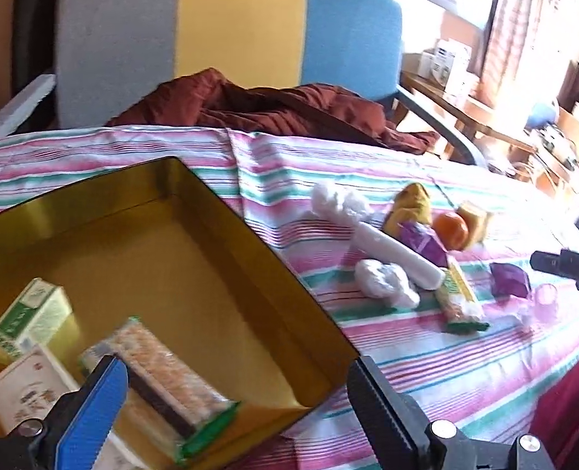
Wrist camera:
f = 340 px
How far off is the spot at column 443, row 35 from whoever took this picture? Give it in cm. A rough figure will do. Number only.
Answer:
128
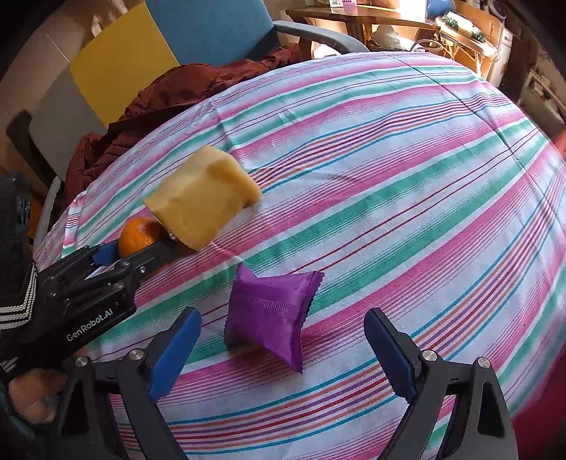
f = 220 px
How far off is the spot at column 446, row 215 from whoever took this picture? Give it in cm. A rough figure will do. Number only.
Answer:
14
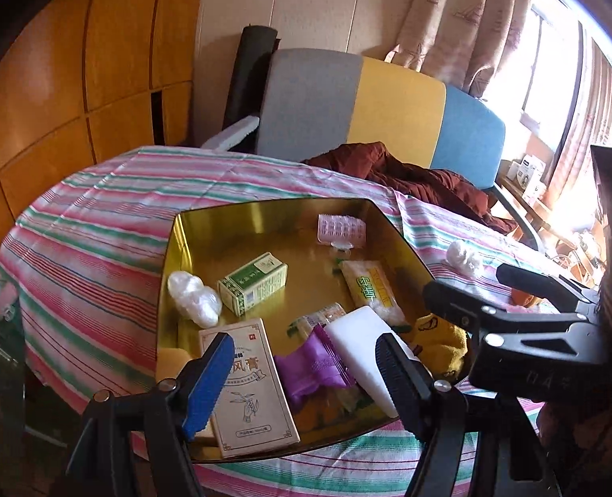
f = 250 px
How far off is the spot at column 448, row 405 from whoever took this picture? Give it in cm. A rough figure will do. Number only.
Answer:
6
